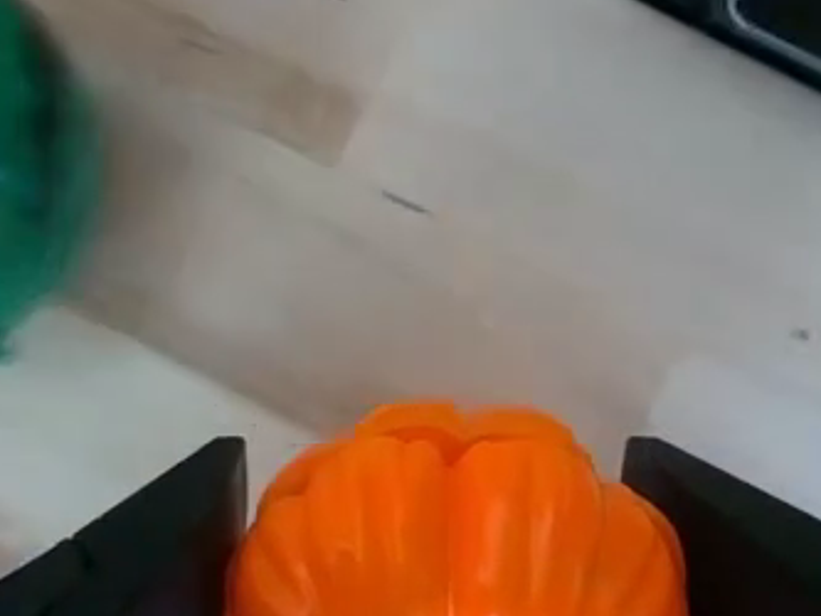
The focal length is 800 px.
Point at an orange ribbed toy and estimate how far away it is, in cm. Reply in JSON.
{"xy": [449, 582], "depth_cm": 7.7}
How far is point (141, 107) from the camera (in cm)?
13.7
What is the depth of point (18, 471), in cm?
13.8
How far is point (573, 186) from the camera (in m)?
0.14
